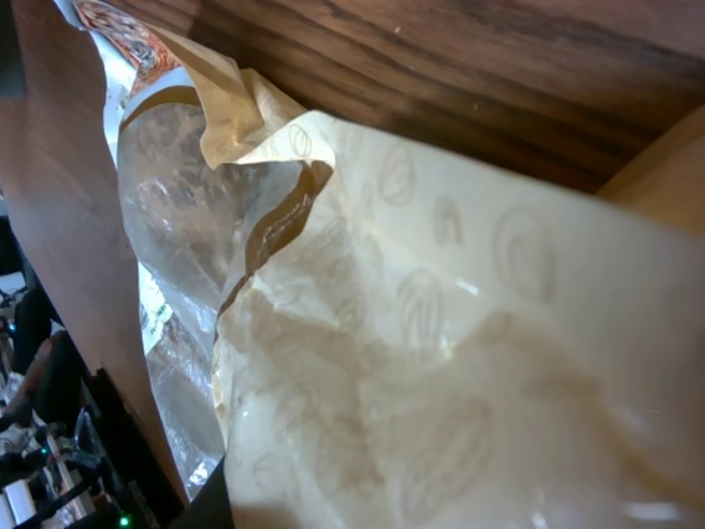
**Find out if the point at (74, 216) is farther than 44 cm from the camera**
no

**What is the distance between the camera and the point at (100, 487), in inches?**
14.1 in, roughly.

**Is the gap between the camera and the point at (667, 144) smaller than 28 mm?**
no

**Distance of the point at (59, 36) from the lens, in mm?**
Maybe 259 mm.

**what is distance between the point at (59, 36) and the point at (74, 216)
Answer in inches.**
It comes to 5.5 in.

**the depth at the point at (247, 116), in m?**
It's about 0.129 m away.

